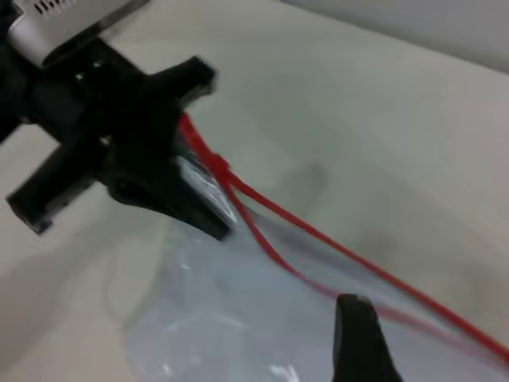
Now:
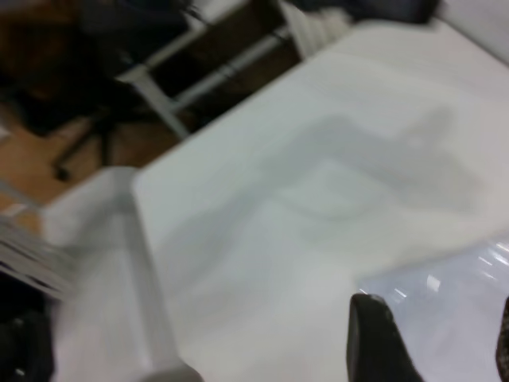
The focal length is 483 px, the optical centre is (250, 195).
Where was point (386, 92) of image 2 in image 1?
[177, 50]
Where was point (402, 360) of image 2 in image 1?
on the gripper
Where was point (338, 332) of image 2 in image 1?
[120, 357]
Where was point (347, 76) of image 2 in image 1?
[136, 46]
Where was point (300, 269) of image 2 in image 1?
[76, 284]
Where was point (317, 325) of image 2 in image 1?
[94, 355]
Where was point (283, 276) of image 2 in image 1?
[55, 300]
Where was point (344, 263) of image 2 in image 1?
[130, 260]
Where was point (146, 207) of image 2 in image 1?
out of view
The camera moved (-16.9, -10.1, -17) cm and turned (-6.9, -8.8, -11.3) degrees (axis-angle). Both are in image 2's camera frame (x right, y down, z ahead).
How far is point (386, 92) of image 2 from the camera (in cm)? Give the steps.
In image 1: (177, 50)
Lens distortion: small
Corrected for the turn = (177, 50) rotated by (6.9, 8.8, 11.3) degrees = (286, -19)
Shift in y = -19 − 92 = -111 px
Pixels from centre = -19 − 195 = -214 px
Depth = (focal length × move down − pixels from centre × move ahead) ÷ shift = (483 × (-10.1) − (-214) × (-17)) ÷ (-111) = (-4878.3 − 3638) ÷ (-111) = -8516.3 ÷ (-111) = 76.7 cm
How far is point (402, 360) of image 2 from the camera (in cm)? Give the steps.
In image 1: it moves with the camera, so can't triangulate
Estimated depth ≈ 9.1 cm
